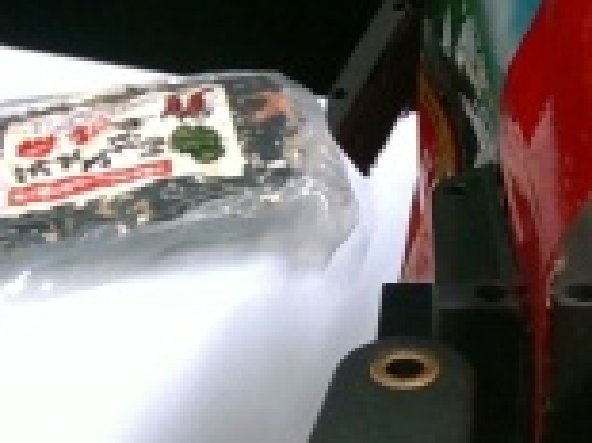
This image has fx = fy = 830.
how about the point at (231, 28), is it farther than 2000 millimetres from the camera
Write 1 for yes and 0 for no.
0

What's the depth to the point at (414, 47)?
That's 201 millimetres.

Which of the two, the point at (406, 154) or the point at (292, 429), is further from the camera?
Probably the point at (406, 154).

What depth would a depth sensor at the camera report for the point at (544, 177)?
Close to 78 millimetres.

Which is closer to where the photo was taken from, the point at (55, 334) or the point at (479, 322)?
The point at (479, 322), it seems.

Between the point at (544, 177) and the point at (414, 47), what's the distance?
129 millimetres or so.

